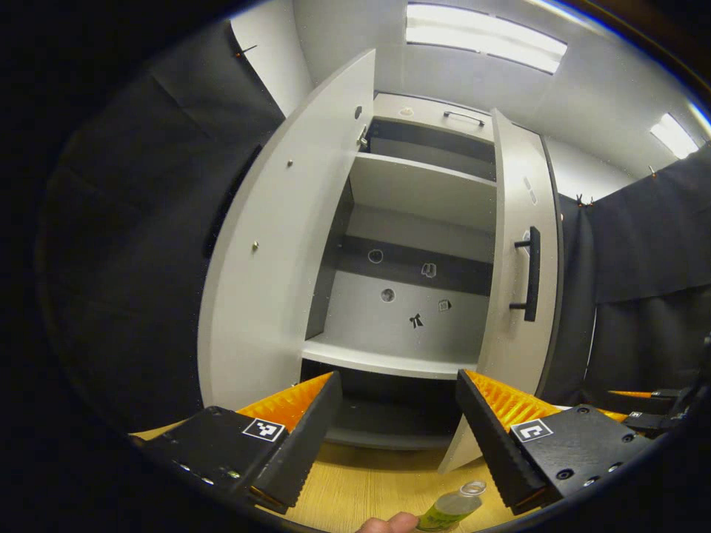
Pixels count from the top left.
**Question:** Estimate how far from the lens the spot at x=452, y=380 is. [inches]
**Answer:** around 22.5 in

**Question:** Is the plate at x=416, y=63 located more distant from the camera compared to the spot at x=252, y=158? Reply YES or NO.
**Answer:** no plate in view

